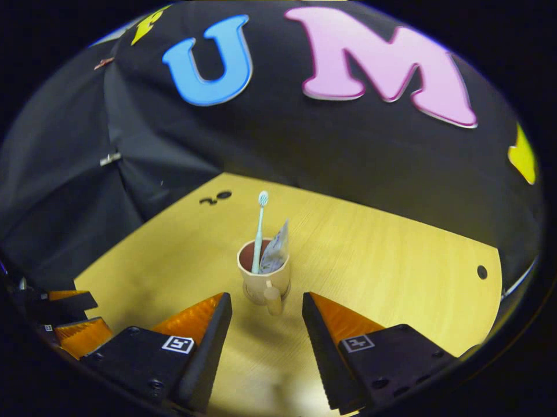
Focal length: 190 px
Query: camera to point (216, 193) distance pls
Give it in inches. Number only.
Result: 25
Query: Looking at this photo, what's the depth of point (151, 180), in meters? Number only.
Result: 0.74
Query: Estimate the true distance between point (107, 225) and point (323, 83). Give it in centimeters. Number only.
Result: 113
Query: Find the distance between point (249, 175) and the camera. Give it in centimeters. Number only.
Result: 68
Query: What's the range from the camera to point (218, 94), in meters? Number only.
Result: 0.39
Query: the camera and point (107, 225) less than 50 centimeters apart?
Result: no
